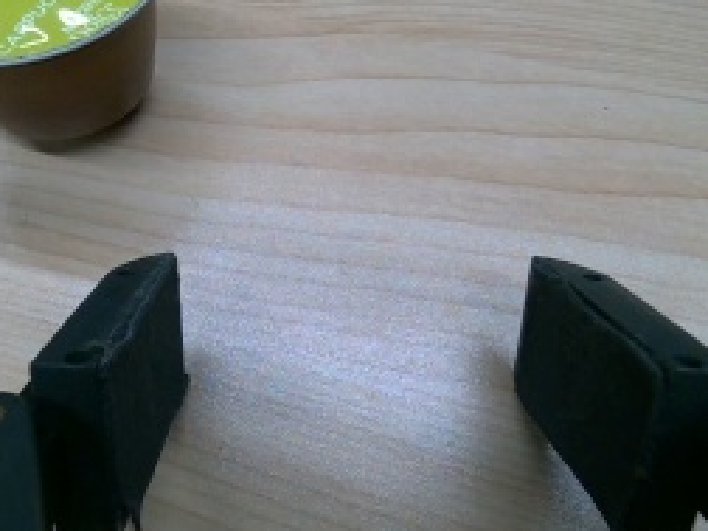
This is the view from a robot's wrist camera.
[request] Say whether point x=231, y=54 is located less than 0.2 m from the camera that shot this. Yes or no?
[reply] Yes.
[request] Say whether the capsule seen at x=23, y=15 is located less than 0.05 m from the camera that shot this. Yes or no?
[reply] No.
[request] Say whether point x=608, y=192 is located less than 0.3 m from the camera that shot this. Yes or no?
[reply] Yes.
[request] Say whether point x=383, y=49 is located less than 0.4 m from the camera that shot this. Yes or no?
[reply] Yes.
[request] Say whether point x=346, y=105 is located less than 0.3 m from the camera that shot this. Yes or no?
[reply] Yes.
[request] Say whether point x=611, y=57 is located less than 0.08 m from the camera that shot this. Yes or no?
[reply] No.
